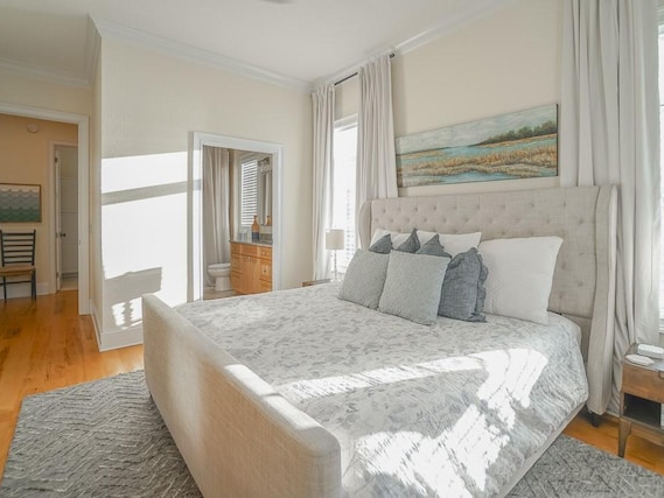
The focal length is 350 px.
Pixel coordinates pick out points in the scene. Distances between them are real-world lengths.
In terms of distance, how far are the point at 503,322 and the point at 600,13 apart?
6.41 feet

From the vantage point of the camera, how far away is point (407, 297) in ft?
6.85

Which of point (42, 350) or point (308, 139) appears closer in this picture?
point (42, 350)

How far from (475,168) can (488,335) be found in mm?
1549

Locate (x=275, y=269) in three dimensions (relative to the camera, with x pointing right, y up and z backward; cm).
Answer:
(-71, -27, -456)

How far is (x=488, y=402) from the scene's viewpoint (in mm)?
1306

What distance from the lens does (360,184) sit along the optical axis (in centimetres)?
383

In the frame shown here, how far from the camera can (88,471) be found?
173 centimetres

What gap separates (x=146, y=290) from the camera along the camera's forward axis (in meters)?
3.58

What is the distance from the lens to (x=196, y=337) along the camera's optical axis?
4.97ft

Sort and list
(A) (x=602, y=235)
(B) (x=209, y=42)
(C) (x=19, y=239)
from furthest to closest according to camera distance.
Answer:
(C) (x=19, y=239) → (B) (x=209, y=42) → (A) (x=602, y=235)

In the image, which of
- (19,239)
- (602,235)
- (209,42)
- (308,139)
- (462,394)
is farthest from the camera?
(19,239)

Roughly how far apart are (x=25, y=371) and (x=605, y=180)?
4.37 m

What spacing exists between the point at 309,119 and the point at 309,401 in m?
4.11

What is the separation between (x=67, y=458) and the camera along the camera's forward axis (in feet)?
5.97

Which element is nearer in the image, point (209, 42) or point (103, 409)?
point (103, 409)

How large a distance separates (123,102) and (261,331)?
9.19 ft

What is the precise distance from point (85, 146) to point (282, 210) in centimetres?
253

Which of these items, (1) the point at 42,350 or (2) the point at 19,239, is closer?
(1) the point at 42,350

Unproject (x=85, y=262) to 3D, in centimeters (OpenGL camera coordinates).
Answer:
(-310, -18, -460)

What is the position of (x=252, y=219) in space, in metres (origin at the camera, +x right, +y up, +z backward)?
(-1.41, 0.52, -6.40)

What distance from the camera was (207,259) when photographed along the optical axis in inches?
253

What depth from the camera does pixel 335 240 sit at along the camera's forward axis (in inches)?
151
